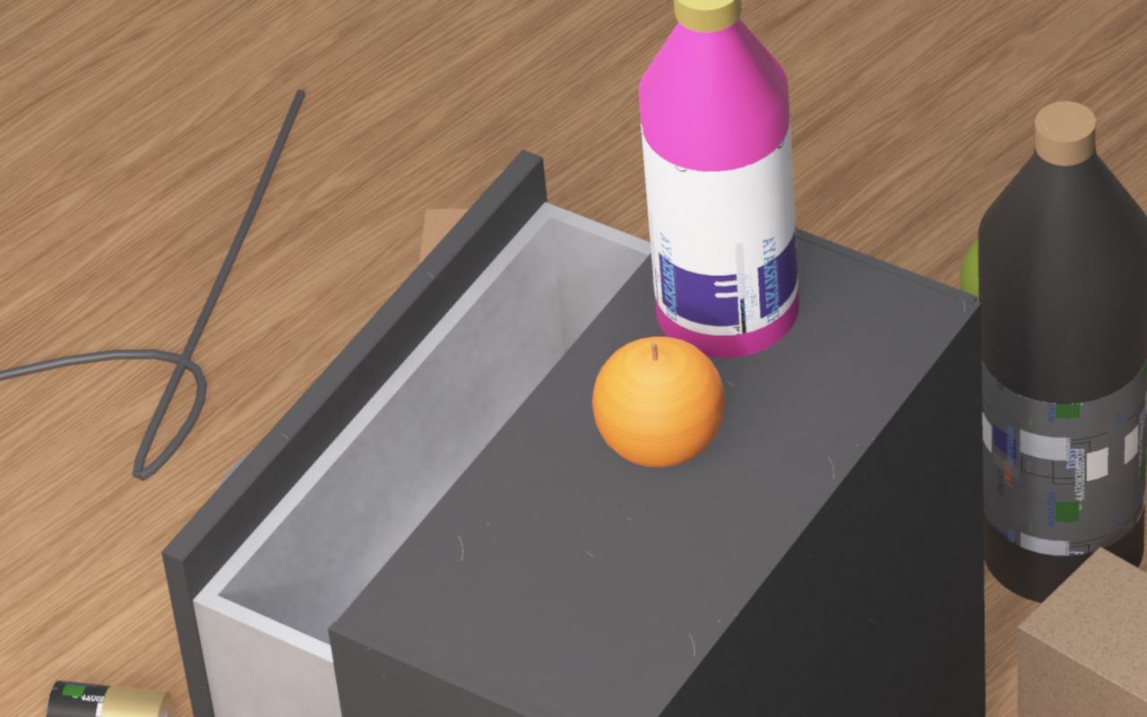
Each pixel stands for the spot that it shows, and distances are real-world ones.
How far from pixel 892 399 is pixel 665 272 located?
120 millimetres

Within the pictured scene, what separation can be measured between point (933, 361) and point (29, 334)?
2.362 ft

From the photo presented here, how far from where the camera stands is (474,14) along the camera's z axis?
2.893 m

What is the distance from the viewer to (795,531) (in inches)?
83.38

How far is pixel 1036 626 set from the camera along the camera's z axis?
94.87 inches

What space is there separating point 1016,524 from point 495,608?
474mm

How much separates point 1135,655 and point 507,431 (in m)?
0.401

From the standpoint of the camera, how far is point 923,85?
2.819 meters

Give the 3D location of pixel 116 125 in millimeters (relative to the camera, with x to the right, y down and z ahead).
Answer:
(-277, -141, 2844)

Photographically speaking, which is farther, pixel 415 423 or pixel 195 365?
pixel 195 365

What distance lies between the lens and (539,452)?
7.100ft

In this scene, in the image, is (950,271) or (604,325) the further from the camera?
(950,271)

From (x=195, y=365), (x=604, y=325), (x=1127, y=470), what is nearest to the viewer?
(x=604, y=325)

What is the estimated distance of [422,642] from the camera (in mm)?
2087

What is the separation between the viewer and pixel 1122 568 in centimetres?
243.4

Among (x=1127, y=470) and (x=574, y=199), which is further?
(x=574, y=199)

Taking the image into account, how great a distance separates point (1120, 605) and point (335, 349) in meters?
0.520

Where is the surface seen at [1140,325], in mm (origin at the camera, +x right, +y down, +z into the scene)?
(289, -17, 2397)

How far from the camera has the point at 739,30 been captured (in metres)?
2.094

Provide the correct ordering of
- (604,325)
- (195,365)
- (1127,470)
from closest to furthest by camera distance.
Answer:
(604,325), (1127,470), (195,365)

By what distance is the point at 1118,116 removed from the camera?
9.144ft

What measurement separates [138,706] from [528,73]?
0.559 metres

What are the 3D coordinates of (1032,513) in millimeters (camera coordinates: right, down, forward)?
(242, 82, 2474)
